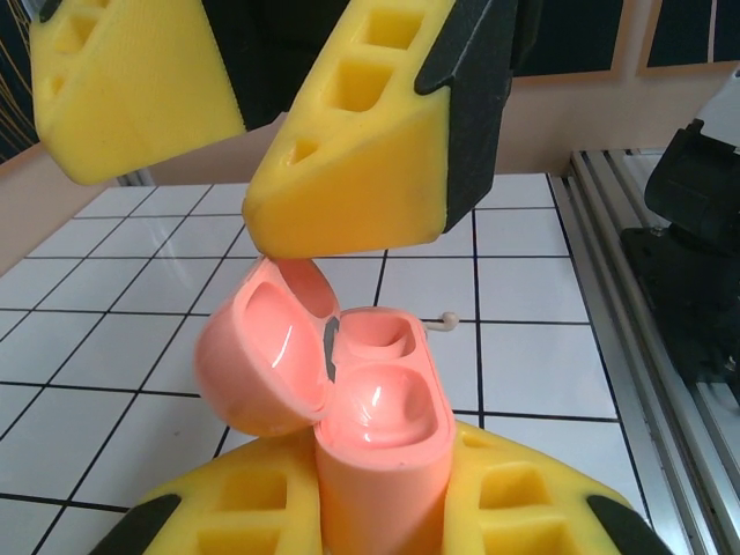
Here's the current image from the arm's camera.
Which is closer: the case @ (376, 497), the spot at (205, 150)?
The case @ (376, 497)
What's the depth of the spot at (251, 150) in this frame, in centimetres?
74.6 centimeters
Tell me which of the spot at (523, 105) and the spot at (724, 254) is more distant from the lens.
The spot at (523, 105)
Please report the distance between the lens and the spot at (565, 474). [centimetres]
6.7 centimeters
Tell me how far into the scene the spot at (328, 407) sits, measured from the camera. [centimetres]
6.8 centimeters
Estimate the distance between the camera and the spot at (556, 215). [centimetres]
54.5 centimeters
